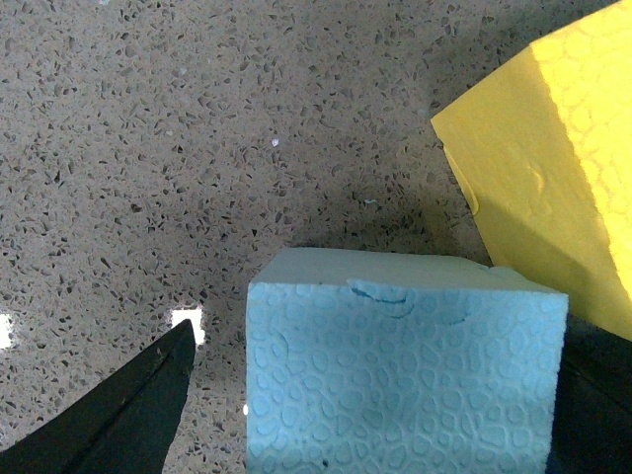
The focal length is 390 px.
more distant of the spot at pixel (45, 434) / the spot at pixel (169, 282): spot at pixel (169, 282)
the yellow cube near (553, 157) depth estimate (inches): 2.8
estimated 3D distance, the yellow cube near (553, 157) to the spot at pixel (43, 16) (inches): 5.9
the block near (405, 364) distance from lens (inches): 2.8
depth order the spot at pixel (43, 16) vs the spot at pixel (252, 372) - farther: spot at pixel (43, 16)
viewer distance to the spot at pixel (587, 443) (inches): 3.1
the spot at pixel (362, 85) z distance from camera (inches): 4.8
